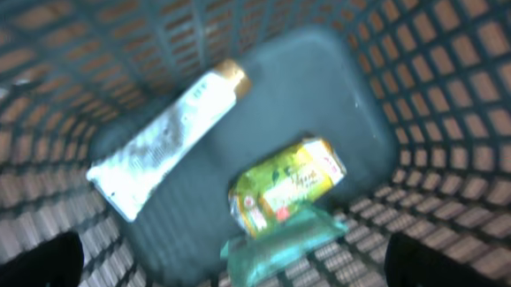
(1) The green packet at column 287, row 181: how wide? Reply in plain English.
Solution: The true width of the green packet at column 287, row 181 is 0.070m.
